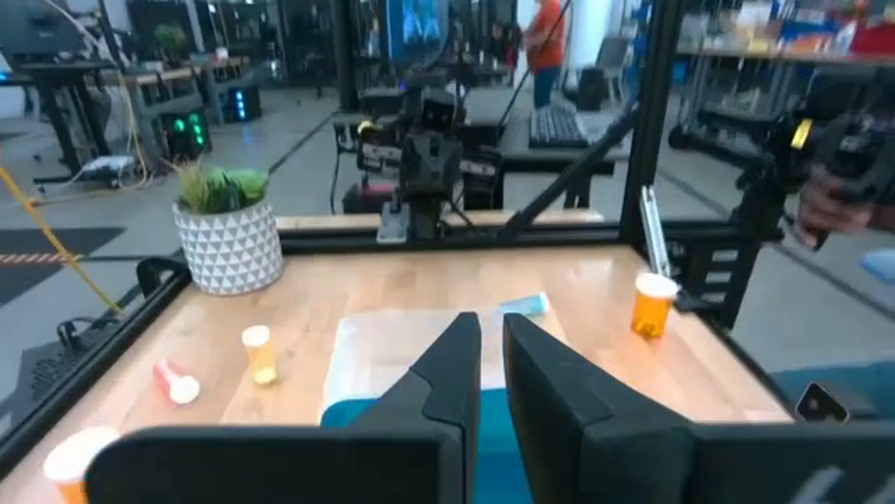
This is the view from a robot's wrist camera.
[request] Give the along-axis distance from the fingertip plane to the white cap @ [70, 459].
1) 95 mm 2) 257 mm 3) 156 mm 4) 423 mm
[reply] 3)
[request] How far is the teal bin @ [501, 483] in front of your fingers, counting only the gripper's forward direction?
1) 193 mm 2) 124 mm
[reply] 1)
[request] What's the lateral misalignment of the white cap @ [70, 459] relative to the jaws?
1) right: 285 mm 2) left: 285 mm
[reply] 2)
[request] Looking at the gripper, is the teal bin off to its left or its right?
1) left 2) right
[reply] 2)
